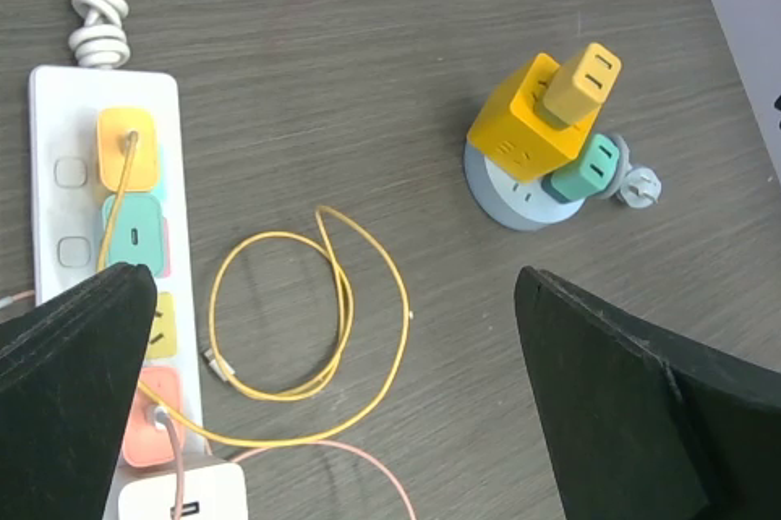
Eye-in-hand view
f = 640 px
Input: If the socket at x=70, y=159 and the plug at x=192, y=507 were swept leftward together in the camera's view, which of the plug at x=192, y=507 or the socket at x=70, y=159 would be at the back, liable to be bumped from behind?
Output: The plug.
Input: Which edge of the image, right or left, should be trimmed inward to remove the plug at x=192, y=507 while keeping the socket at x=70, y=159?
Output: Right.
